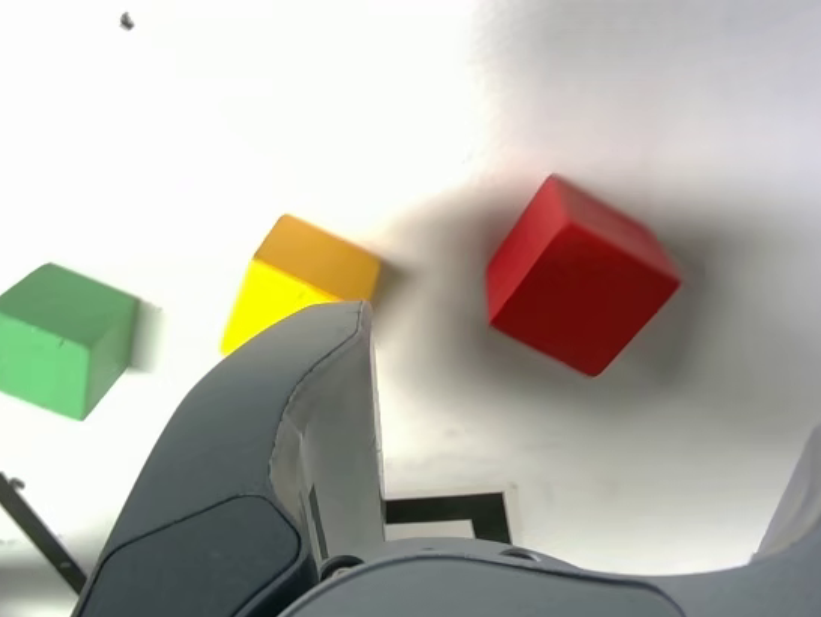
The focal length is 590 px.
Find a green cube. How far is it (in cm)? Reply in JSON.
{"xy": [57, 336], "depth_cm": 21.0}
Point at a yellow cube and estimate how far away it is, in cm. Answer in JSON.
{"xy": [301, 279], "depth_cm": 18.4}
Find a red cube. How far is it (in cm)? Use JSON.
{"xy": [579, 273], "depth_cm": 16.8}
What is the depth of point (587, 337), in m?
0.179
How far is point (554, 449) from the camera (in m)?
0.257
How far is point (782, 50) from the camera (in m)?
0.164
